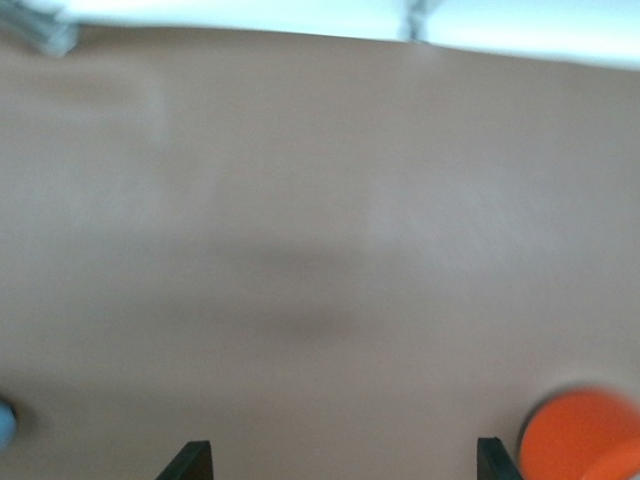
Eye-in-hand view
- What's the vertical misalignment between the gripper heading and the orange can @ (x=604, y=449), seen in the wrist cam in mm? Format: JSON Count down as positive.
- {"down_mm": 145}
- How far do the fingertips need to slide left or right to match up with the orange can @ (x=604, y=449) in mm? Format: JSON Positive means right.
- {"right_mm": 248}
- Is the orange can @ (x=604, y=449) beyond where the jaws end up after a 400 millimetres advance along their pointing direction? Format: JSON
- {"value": false}
